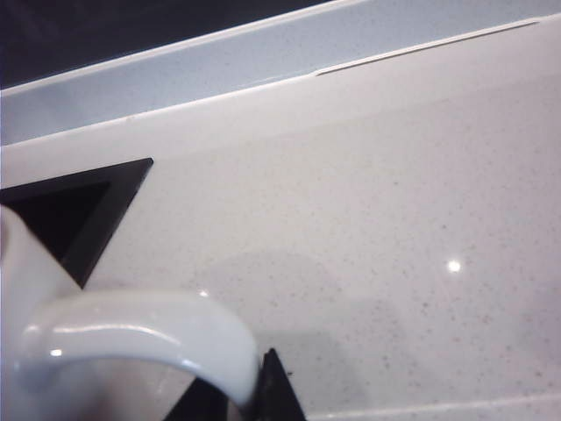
When the spot at pixel (x=401, y=369) and the spot at pixel (x=276, y=139) are compared by camera distance, the farther is the spot at pixel (x=276, y=139).
Comparing the spot at pixel (x=452, y=314) and the spot at pixel (x=524, y=164), the more distant object is the spot at pixel (x=524, y=164).
Of the spot at pixel (x=148, y=36) and the spot at pixel (x=209, y=407), the camera is farther from the spot at pixel (x=148, y=36).
The spot at pixel (x=526, y=139) is at a depth of 218 mm.
The distance from the spot at pixel (x=401, y=369) to the spot at pixel (x=524, y=164) is 130 mm.
